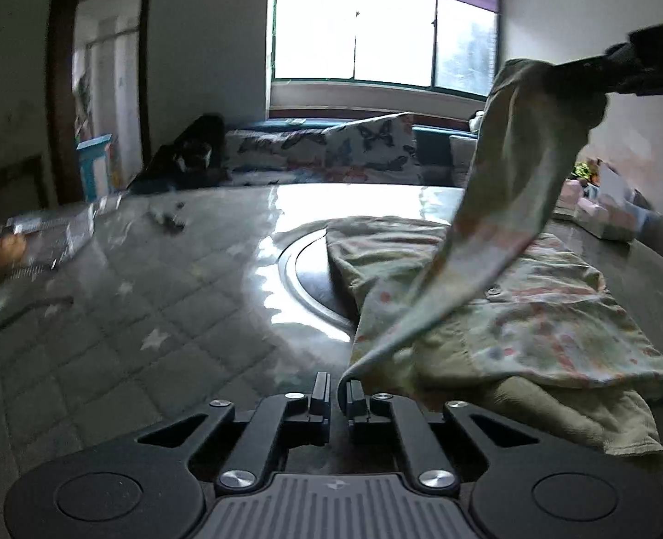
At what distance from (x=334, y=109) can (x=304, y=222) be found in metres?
2.104

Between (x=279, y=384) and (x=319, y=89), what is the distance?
2723 mm

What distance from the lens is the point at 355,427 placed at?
0.097 m

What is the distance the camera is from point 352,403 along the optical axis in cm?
11.2

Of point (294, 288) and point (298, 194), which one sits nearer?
point (294, 288)

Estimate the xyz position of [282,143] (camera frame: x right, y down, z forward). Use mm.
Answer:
(-282, -721, 1853)

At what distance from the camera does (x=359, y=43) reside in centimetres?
246.0

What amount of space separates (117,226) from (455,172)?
2.058 m

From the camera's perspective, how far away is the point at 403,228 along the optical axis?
44.7 centimetres

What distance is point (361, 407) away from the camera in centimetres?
10.8

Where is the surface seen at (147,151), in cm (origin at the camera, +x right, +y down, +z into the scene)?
(-121.5, -81.0, 194.8)

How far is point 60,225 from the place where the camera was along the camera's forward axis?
1.382ft

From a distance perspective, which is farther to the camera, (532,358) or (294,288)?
(294,288)

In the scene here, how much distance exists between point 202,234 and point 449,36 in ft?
10.449

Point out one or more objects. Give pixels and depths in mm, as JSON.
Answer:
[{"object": "pale green floral garment", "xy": [520, 315], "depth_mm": 250}, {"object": "quilted star-patterned table cover", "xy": [152, 306], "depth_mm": 272}]

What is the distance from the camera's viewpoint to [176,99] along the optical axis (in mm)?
1825

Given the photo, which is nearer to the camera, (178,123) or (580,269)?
(580,269)

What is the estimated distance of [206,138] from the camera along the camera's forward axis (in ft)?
5.799
